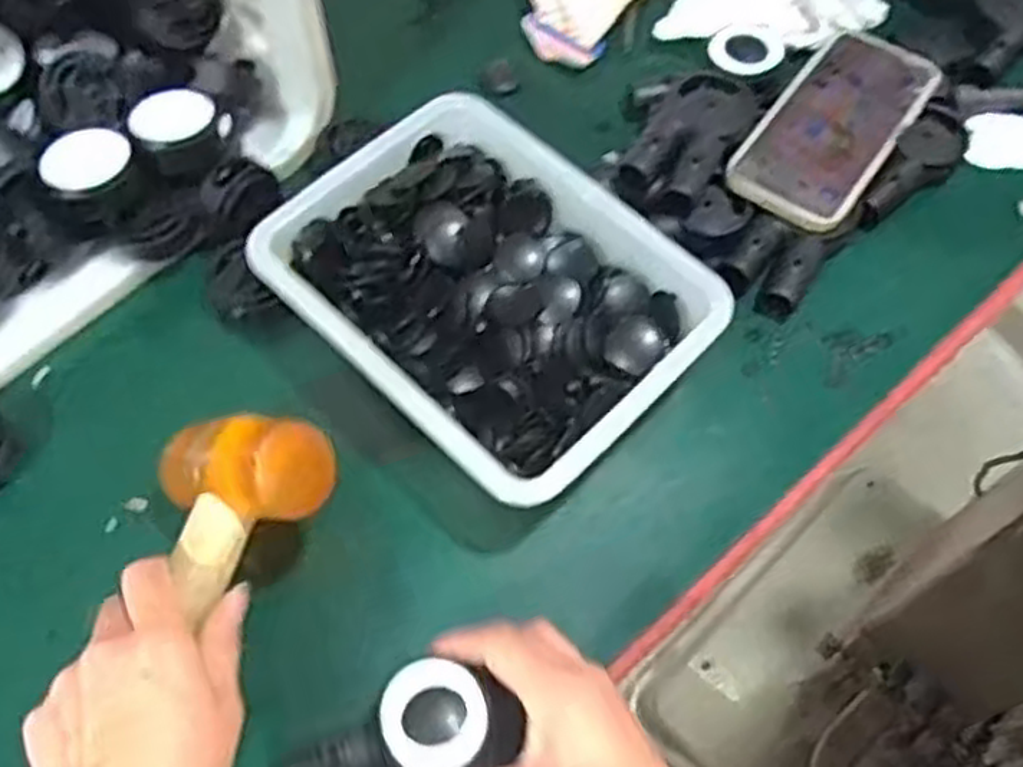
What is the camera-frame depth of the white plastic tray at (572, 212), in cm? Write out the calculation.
Opposite edges: (349, 156), (635, 423)
Real size across the view ≈ 22.9 cm
Apparent size = √((635 - 349)² + (423 - 156)²) = 391 px
Focal length ≈ 960 px
Distance from the camera = focal length × real size / apparent size = 960 × 22.9 / 391 = 56.2 cm
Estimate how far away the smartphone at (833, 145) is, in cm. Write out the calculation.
Opposite edges: (890, 43), (771, 213)
Real size across the view ≈ 13.6 cm
Apparent size = √((890 - 771)² + (213 - 43)²) = 208 px
Distance from the camera = focal length × real size / apparent size = 960 × 13.6 / 208 = 62.8 cm
